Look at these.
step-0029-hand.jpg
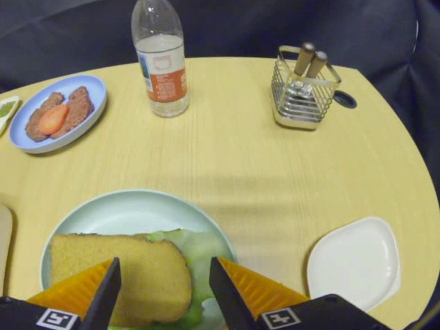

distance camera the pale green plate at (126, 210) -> ~0.224 m
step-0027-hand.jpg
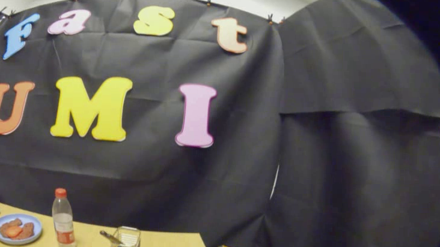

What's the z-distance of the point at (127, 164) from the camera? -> ~0.709 m
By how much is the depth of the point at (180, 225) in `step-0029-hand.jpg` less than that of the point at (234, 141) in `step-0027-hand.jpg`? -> 0.661 m
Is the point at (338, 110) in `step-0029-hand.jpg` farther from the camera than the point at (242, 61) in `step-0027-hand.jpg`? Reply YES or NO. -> NO
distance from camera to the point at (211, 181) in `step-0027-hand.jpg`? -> ~0.834 m
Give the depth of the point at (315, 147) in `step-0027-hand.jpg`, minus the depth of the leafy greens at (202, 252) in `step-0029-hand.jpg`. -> 0.514 m
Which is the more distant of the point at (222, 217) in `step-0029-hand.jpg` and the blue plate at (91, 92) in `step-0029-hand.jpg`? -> The blue plate at (91, 92) in `step-0029-hand.jpg`
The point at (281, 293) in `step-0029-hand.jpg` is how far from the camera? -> ~0.094 m
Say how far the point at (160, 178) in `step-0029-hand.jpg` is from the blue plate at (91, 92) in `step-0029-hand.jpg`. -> ~0.251 m
